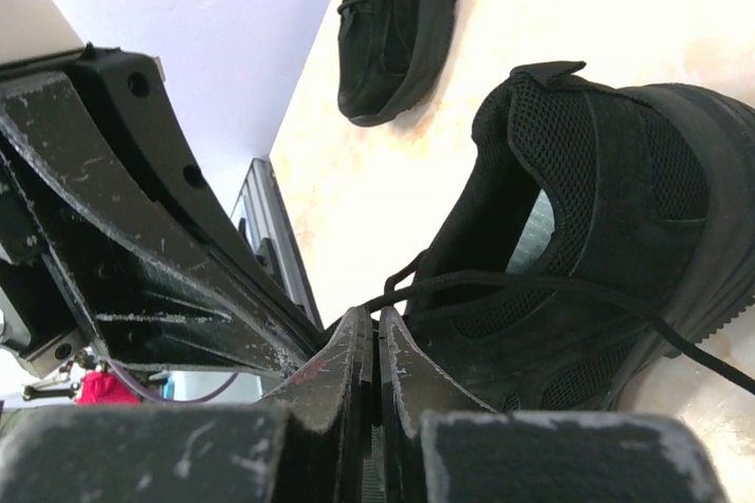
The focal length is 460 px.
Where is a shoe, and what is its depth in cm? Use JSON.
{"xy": [396, 33], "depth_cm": 35.6}
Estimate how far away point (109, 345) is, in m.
0.163
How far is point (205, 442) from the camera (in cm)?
3.1
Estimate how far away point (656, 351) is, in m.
0.168
